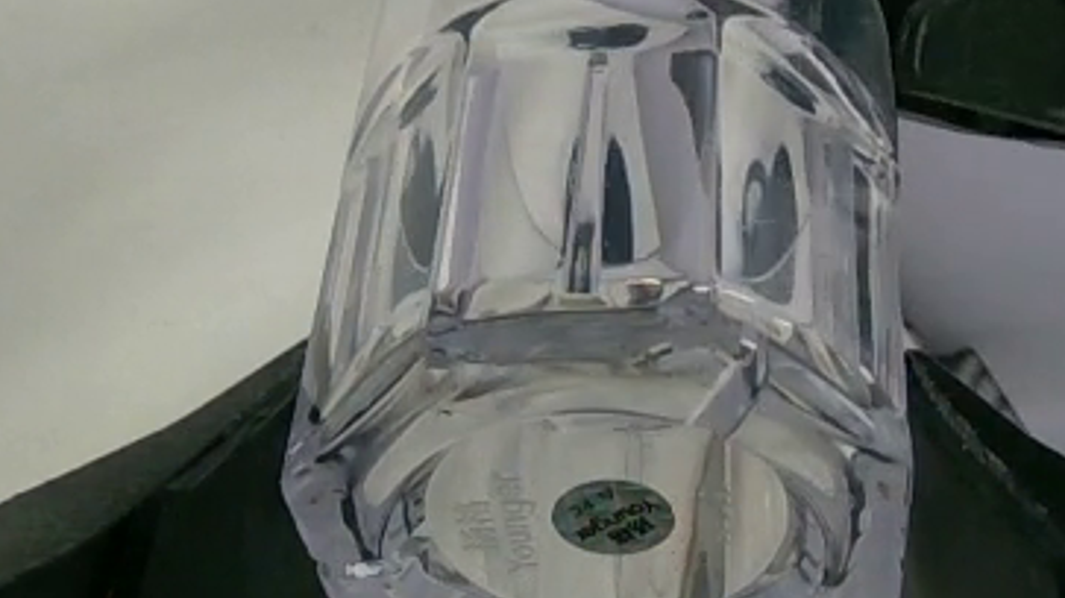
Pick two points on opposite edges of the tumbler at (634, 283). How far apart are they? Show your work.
Real span ≈ 6.1 cm
Opposite edges: (327, 257), (897, 307)
Span in the image = √((897 - 327)² + (307 - 257)²) = 572 px
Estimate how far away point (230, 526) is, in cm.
9.9
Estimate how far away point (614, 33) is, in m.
0.121
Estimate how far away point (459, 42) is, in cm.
12.5
